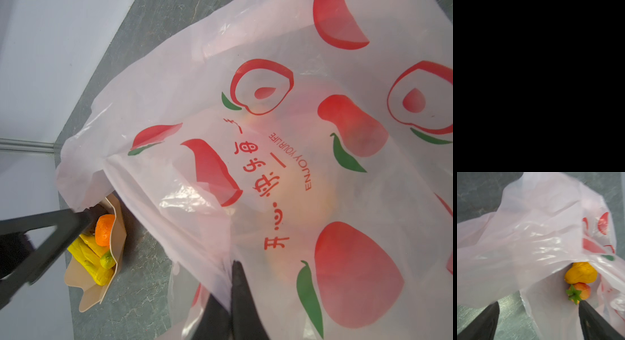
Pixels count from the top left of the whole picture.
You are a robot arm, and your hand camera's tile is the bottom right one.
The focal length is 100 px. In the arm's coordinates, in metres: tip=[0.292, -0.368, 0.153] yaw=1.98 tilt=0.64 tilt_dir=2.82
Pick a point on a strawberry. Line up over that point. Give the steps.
Strawberry: at (579, 292)
Where the gripper would land: (508, 275)
Error right in the picture ≈ 0.169 m
Error up in the picture ≈ -0.049 m
Picture right, in the arm's axes = (cos(yaw), sin(yaw)) = (cos(1.98), sin(1.98)) = (-0.398, 0.917)
Picture up, in the arm's axes = (-sin(yaw), cos(yaw)) = (-0.917, -0.398)
Move = error right × picture right + error up × picture up = 0.169 × (-0.398, 0.917) + (-0.049) × (-0.917, -0.398) = (-0.022, 0.174) m
New position = tip + move = (0.292, -0.368) + (-0.022, 0.174) = (0.270, -0.194) m
Length of the move = √((-0.022)² + 0.174²) = 0.175 m
Already lined up (within 0.02 m)? 0.175 ≥ 0.02, so no
